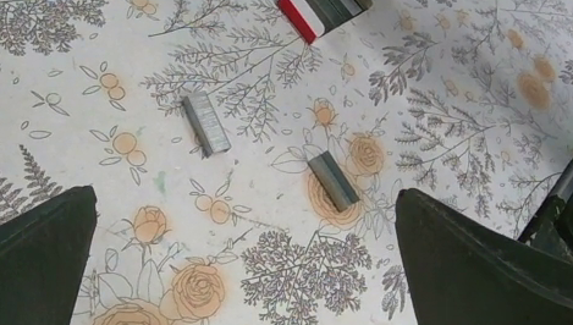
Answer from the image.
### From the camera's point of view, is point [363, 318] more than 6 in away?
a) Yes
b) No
a

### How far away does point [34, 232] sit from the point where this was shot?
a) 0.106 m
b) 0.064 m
a

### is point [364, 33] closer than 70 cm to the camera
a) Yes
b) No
a

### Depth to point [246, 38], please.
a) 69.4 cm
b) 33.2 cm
b

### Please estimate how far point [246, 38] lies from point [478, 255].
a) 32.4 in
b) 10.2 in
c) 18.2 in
b

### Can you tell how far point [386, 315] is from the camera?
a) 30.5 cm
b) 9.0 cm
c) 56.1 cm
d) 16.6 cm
a

